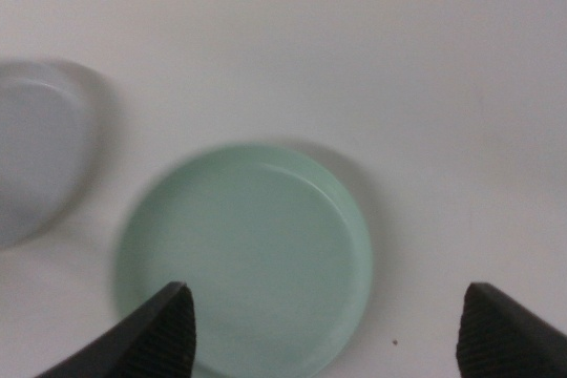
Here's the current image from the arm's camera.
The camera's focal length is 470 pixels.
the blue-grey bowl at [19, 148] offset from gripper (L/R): 25.6 cm to the left
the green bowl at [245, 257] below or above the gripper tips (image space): above
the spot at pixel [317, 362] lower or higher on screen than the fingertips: lower
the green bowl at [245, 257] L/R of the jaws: left
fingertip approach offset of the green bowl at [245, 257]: 21.0 cm
